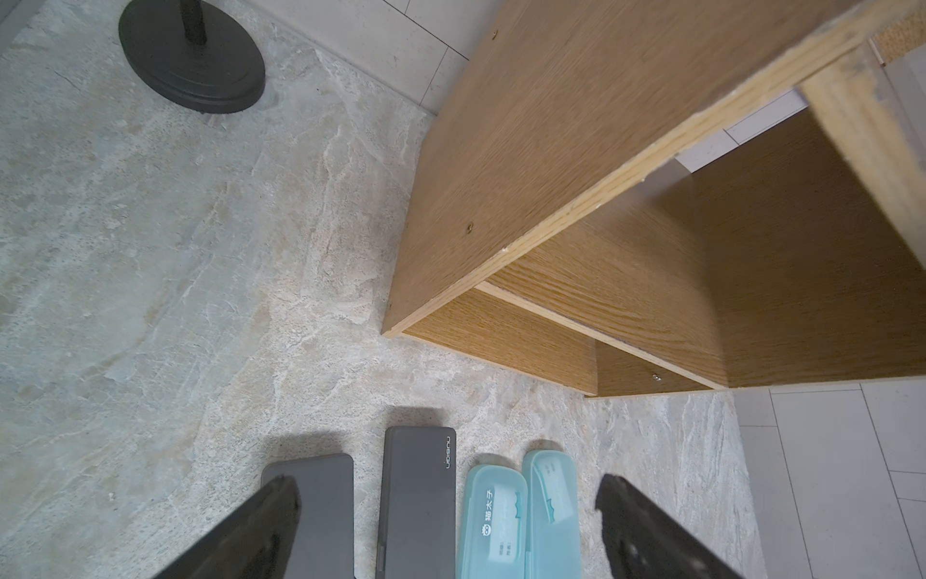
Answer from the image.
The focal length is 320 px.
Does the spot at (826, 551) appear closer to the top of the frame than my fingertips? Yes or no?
No
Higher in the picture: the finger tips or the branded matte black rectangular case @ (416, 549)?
The finger tips
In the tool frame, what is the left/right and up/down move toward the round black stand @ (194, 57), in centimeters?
23.6 centimeters left and 14.3 centimeters up
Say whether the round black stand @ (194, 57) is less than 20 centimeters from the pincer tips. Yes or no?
No
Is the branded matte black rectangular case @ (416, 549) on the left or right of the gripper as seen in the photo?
Left
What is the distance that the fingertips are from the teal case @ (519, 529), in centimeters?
30.6 centimeters
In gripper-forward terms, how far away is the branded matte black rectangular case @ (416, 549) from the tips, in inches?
3.8 inches
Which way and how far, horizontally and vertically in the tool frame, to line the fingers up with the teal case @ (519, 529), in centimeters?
7.2 centimeters right and 26.3 centimeters down
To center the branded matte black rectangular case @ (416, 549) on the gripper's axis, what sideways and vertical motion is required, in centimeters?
3.0 centimeters left and 21.8 centimeters down
